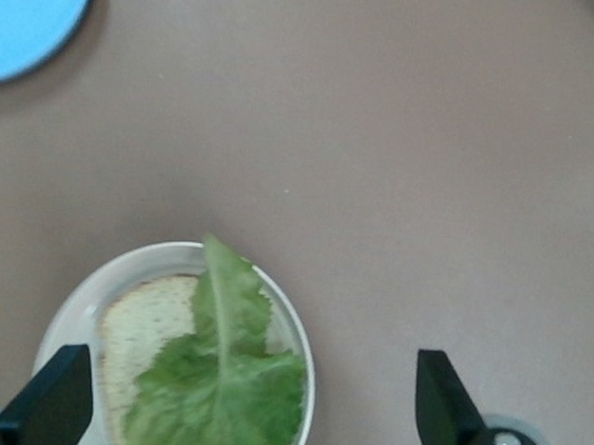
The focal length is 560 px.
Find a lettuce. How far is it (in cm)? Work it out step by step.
Location: (211, 424)
Edges: (159, 352), (300, 422)
Span in pixels = sqrt((300 - 159)**2 + (422 - 352)**2) = 157 px
Actual span ~ 11.2 cm
Distance from the camera = focal length * actual span / span in pixels = 560 * 11.2 / 157 = 39.9 cm
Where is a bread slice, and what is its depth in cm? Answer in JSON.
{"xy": [151, 315], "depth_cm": 41.4}
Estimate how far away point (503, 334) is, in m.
0.395
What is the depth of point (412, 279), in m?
0.414
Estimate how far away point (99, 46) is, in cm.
51.2
